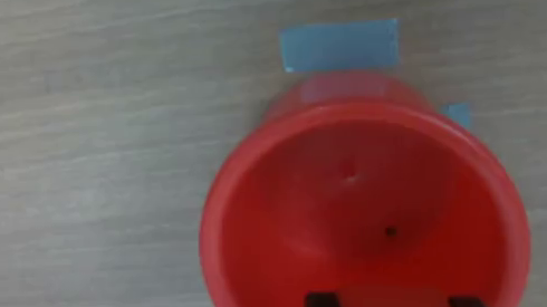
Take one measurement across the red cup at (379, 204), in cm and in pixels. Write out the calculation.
Real size ≈ 8.9 cm
Endpoints: (200, 235), (511, 182)
Size in the image = √((511 - 200)² + (235 - 182)²) = 315 px
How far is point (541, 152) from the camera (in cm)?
26.3
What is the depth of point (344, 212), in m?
0.27
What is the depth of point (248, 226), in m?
0.25
